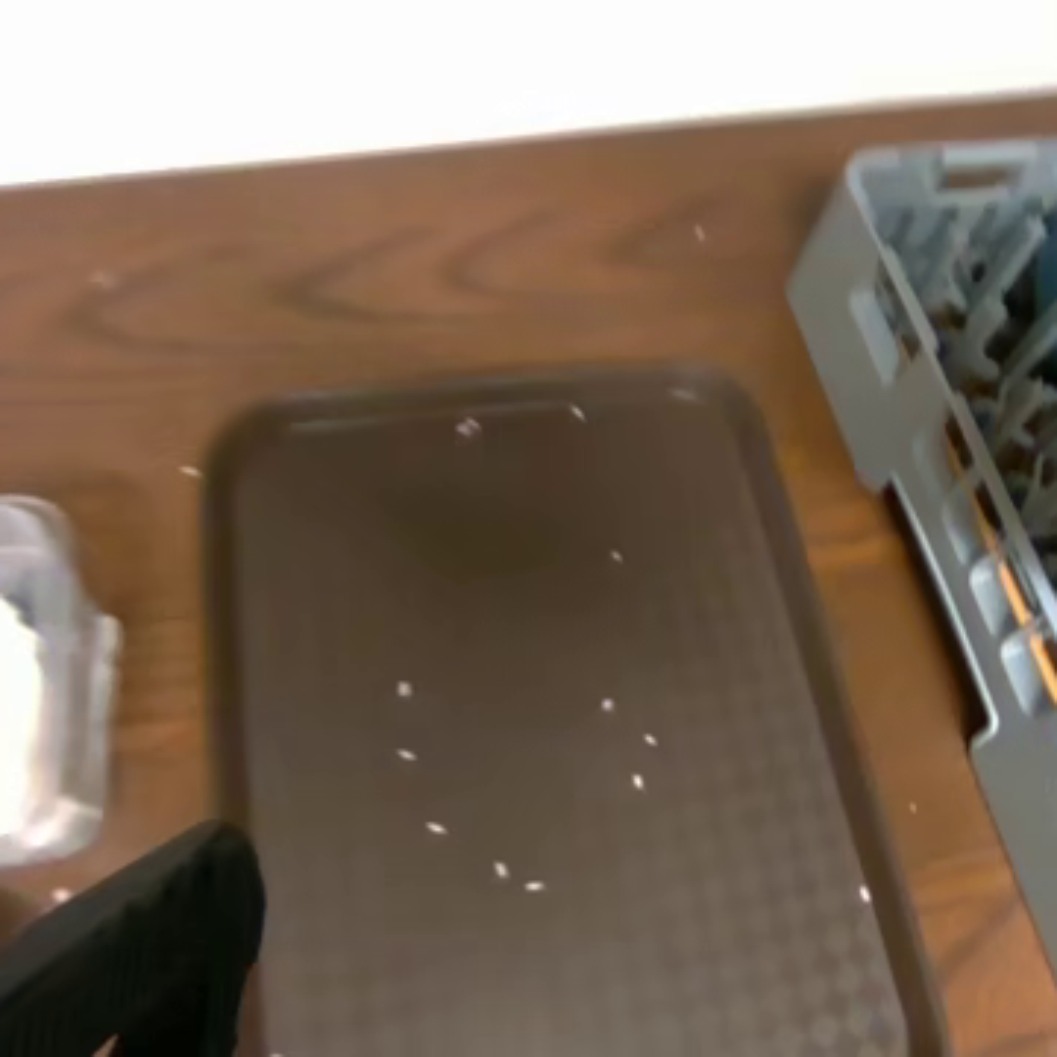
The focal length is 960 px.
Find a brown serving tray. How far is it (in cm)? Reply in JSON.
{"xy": [538, 764], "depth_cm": 45.3}
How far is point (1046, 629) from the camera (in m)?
0.440
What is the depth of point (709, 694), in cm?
48.5
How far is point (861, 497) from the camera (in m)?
0.559
